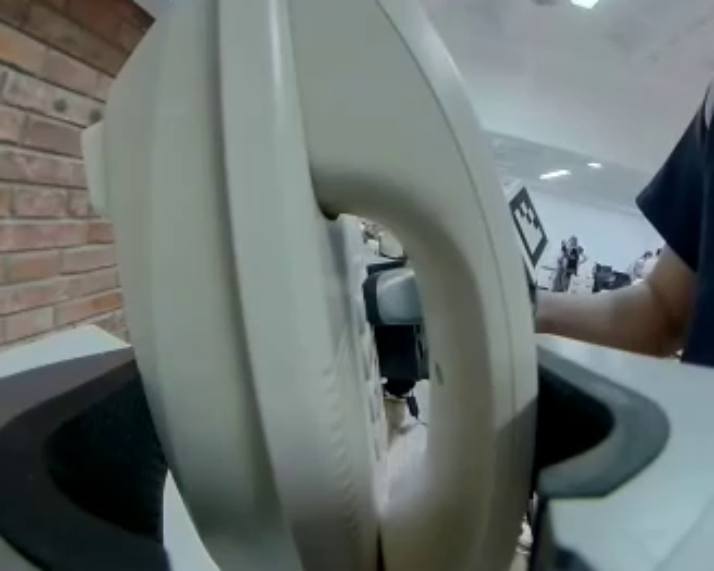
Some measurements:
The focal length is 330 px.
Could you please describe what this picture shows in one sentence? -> A gripper's dark-edged jaws are around a large cream-coloured plastic object resembling a telephone, with a brick wall on the left and a person's arm on the right.
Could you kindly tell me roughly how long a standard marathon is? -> About 42 kilometres
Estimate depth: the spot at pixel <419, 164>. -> 6.4 centimetres from the camera.
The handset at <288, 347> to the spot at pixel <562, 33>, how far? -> 367.6 centimetres or so.
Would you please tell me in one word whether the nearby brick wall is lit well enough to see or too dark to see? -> Lit
